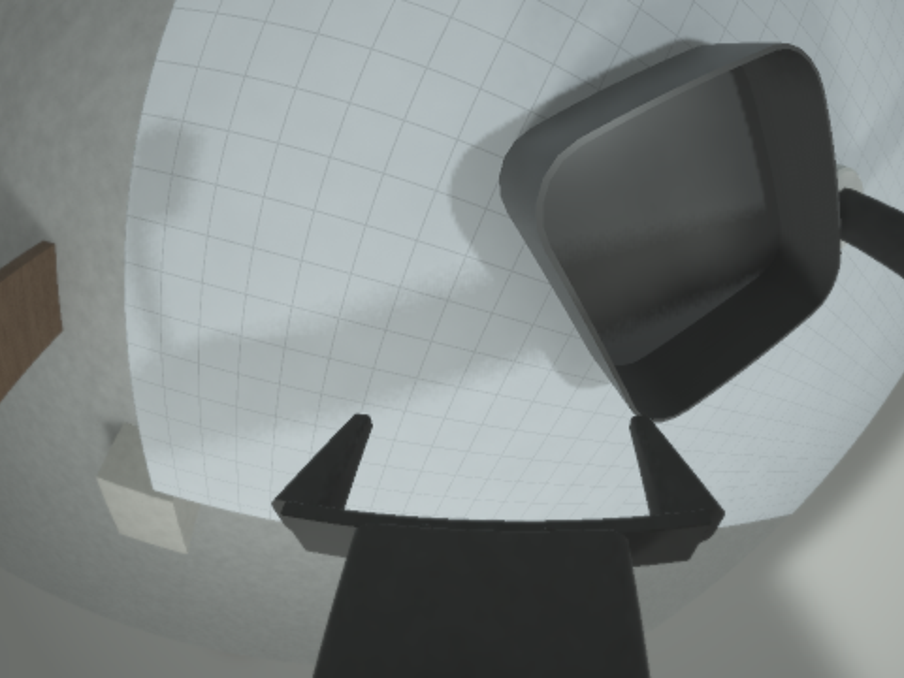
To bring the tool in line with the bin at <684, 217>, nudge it right.
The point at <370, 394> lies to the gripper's left.
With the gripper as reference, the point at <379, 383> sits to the left.
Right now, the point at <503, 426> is 187 millimetres from the gripper tips.
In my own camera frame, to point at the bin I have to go up.
